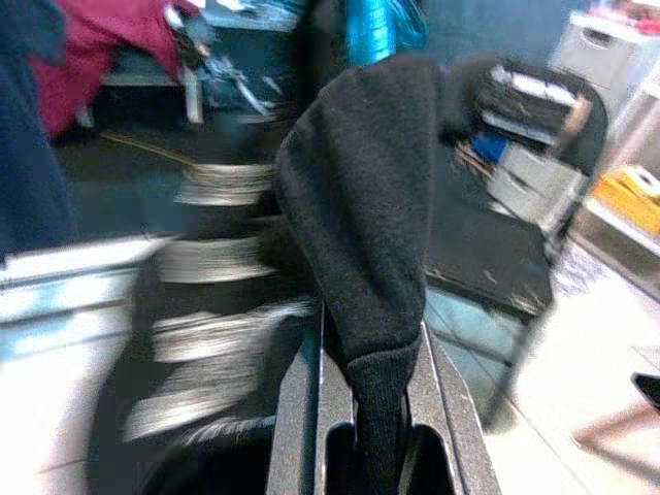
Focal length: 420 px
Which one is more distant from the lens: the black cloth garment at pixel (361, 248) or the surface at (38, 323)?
The surface at (38, 323).
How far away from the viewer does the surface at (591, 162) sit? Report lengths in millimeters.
Roughly 920 millimeters.
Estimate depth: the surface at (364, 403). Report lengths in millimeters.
Roughly 73 millimeters.
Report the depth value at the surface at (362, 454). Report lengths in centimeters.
Roughly 7.2 centimeters.
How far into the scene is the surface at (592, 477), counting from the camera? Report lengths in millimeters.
Roughly 911 millimeters.
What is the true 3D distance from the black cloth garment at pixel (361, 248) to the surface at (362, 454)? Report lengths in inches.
Roughly 1.4 inches.
